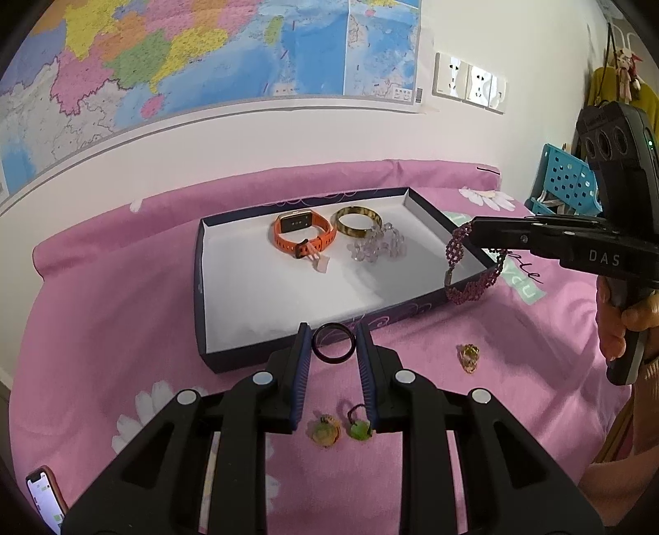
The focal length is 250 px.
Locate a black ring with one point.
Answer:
(334, 361)

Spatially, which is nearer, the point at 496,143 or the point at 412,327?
the point at 412,327

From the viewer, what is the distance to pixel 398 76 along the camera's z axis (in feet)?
1.052

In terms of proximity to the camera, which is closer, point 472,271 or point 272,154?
point 472,271

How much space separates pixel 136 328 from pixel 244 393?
201 millimetres

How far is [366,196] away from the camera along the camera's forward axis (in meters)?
0.344

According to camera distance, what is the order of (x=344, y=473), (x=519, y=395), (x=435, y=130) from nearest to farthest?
(x=344, y=473) < (x=519, y=395) < (x=435, y=130)

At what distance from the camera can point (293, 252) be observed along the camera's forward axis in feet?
0.892

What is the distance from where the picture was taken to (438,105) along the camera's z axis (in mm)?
379

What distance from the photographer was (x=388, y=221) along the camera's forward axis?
33.6cm

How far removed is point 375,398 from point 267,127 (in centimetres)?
35.8

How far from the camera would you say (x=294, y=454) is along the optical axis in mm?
133

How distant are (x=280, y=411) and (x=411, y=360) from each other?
0.152 m

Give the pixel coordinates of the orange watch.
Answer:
(303, 235)

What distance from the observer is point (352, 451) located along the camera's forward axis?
0.136 metres

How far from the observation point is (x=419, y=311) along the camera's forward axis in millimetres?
220

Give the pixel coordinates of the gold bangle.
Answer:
[356,222]

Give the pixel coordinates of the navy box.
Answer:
(288, 347)

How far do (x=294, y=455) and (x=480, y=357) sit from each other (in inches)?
6.87

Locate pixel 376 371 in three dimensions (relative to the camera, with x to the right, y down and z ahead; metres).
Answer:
(0.015, 0.037, 0.082)

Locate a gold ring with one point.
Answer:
(468,356)

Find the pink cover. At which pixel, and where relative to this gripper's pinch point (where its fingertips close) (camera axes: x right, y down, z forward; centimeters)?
(124, 313), offset (-21.6, 1.5, 6.4)

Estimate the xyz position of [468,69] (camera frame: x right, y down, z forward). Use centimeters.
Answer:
(26.8, -38.6, 33.0)
